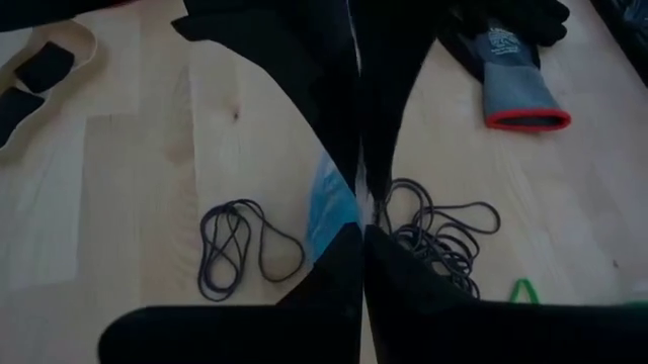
The depth of the surface at x=38, y=344 exceeds that of the surface at x=275, y=41 by 0.135 m.
The depth of the surface at x=97, y=284 exceeds that of the surface at x=337, y=287 by 0.167 m.
The depth of the surface at x=180, y=44 exceeds that of the surface at x=401, y=274 by 0.251 m.
Taking depth into account, the surface at x=401, y=274 and the surface at x=38, y=344 are 0.265 m apart.
From where the picture was taken, the surface at x=223, y=200 is about 0.267 m away.
The straight-line distance between the surface at x=275, y=41 and the surface at x=223, y=200 is 0.207 m.
The estimated distance from the surface at x=180, y=44 to the surface at x=97, y=284 is 0.227 m.
